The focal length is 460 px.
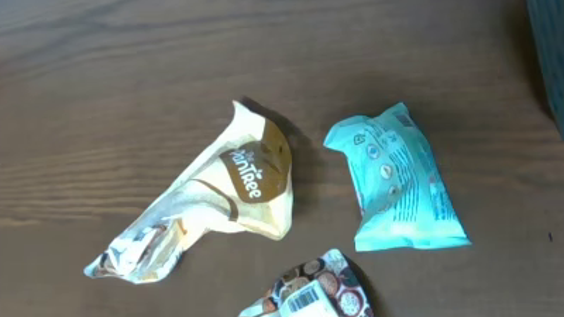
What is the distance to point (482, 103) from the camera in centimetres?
39.0

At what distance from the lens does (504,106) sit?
38.5cm

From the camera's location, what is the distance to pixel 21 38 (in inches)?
23.11

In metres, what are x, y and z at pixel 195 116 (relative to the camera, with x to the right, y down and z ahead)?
(-0.089, -0.043, 0.465)

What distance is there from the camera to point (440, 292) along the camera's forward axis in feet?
1.15

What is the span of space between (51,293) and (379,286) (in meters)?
0.33

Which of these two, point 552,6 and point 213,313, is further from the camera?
point 213,313

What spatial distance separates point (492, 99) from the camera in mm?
390

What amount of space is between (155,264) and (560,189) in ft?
1.04

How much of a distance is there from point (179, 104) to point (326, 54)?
0.512ft

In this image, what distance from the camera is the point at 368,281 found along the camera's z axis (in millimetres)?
365

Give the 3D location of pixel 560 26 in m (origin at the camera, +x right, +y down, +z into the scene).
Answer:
(0.166, -0.079, 0.301)

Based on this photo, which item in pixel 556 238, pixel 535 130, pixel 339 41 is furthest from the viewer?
pixel 339 41

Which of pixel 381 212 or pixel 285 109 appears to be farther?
pixel 285 109

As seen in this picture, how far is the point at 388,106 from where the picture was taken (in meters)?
0.41

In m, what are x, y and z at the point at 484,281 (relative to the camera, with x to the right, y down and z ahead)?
(0.146, 0.090, 0.344)

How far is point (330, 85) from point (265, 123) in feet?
0.24

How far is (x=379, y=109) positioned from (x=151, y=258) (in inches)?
9.21

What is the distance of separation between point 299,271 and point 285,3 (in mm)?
271

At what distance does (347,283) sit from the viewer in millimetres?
348

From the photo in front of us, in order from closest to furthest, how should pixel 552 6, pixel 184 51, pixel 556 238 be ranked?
pixel 552 6 → pixel 556 238 → pixel 184 51

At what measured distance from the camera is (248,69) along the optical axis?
46.6 cm

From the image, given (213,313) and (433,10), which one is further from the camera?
(433,10)
